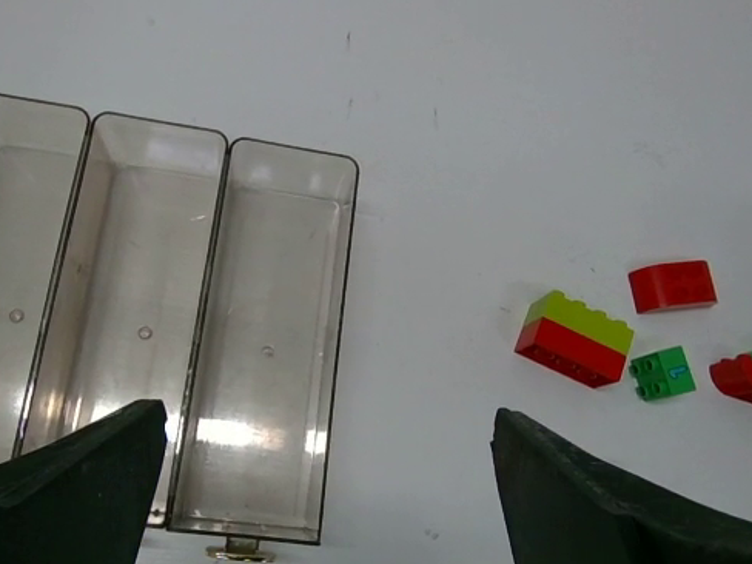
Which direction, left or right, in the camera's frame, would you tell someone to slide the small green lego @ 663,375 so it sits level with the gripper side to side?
left
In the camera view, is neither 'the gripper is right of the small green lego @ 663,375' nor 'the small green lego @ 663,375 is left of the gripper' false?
no
